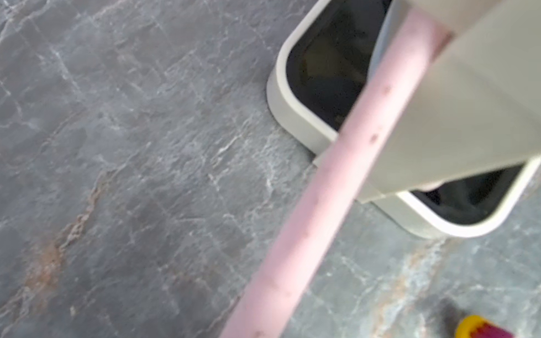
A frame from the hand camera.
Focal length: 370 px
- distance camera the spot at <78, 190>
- roughly 4.7 in
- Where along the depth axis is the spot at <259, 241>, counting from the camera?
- roughly 5.0 in
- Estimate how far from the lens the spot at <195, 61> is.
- roughly 5.2 in
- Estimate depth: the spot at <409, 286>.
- roughly 5.2 in
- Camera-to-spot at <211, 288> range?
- roughly 4.8 in
